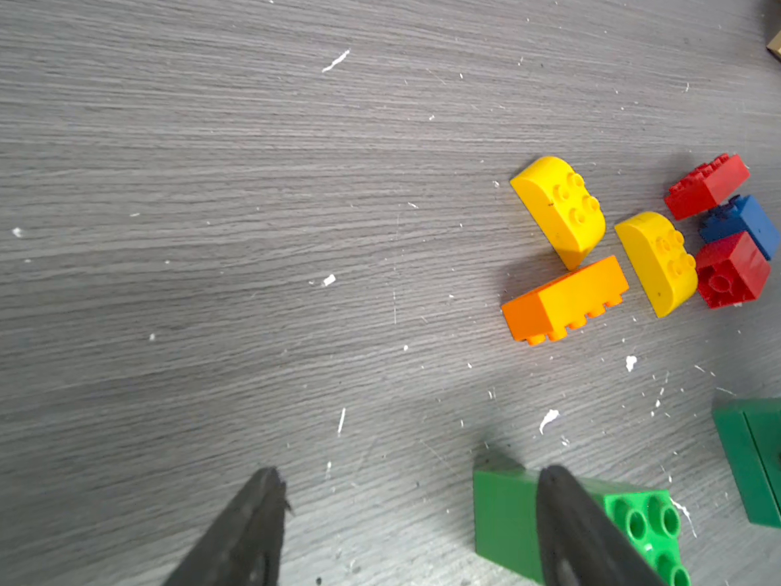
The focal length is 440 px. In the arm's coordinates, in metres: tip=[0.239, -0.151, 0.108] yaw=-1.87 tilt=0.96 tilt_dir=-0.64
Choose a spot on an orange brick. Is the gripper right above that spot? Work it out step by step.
Orange brick: pixel (551, 310)
Going straight down, the gripper lands at: (300, 474)
Gap right in the image ~ 0.107 m
Gap up in the image ~ 0.066 m
Image right, in the arm's axes = (cos(yaw), sin(yaw)) = (cos(-1.87), sin(-1.87)) = (-0.295, -0.956)
Image up, in the arm's axes = (-sin(yaw), cos(yaw)) = (0.956, -0.295)
Move = gap right * image right + gap up * image up = 0.107 * (-0.295, -0.956) + 0.066 * (0.956, -0.295) = (0.032, -0.122) m
New position = tip + move = (0.239, -0.151) + (0.032, -0.122) = (0.271, -0.273) m
Distance to move = sqrt(0.032**2 + (-0.122)**2) = 0.126 m
Lined up (within 0.02 m)? 0.126 >= 0.02, so no
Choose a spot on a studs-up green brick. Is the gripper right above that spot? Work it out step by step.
Studs-up green brick: pixel (639, 511)
Going straight down, the gripper lands at: (300, 474)
Gap right in the image ~ 0.092 m
Gap up in the image ~ -0.008 m
Image right, in the arm's axes = (cos(yaw), sin(yaw)) = (cos(-1.87), sin(-1.87)) = (-0.295, -0.956)
Image up, in the arm's axes = (-sin(yaw), cos(yaw)) = (0.956, -0.295)
Move = gap right * image right + gap up * image up = 0.092 * (-0.295, -0.956) + (-0.008) * (0.956, -0.295) = (-0.035, -0.086) m
New position = tip + move = (0.239, -0.151) + (-0.035, -0.086) = (0.204, -0.237) m
Distance to move = sqrt((-0.035)**2 + (-0.086)**2) = 0.093 m
Lined up (within 0.02 m)? 0.093 >= 0.02, so no
